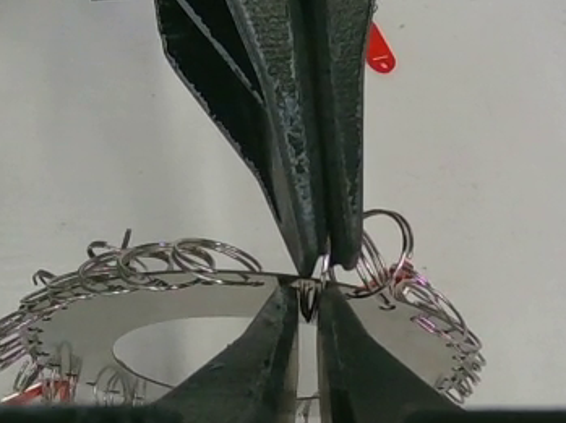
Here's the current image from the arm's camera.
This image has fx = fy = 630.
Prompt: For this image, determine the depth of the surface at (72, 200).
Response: Somewhere near 328 millimetres.

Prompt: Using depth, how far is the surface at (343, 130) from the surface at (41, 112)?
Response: The distance is about 262 millimetres.

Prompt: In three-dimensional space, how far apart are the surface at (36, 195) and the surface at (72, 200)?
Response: About 17 millimetres, straight-line.

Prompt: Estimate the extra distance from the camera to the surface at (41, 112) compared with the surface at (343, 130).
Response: Looks like 218 millimetres.

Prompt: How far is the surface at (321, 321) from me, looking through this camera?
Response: I'd estimate 120 millimetres.

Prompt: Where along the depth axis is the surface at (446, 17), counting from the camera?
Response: That's 494 millimetres.

